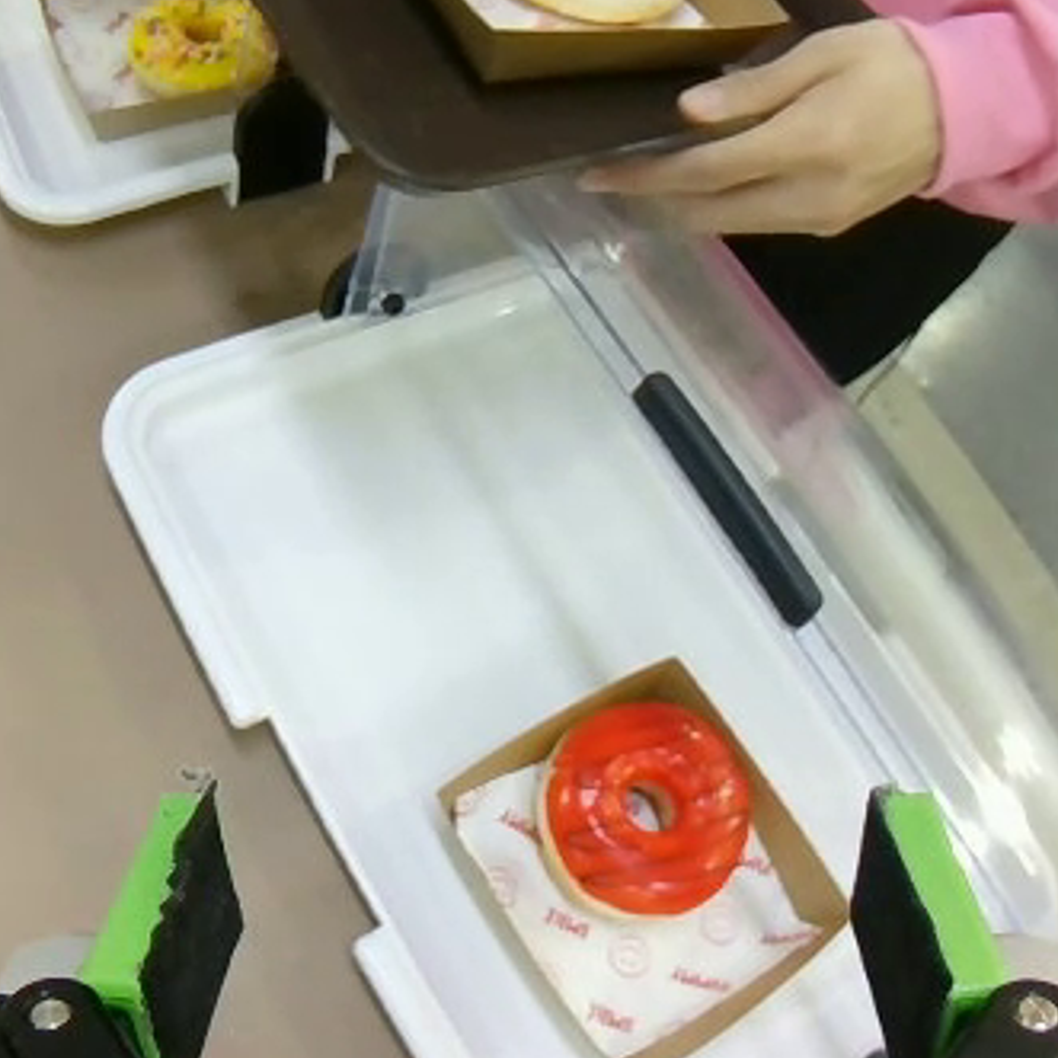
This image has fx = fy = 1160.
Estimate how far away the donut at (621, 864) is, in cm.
48.9
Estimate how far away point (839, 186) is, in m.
0.415
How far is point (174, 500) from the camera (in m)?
0.514
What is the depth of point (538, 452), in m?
0.580
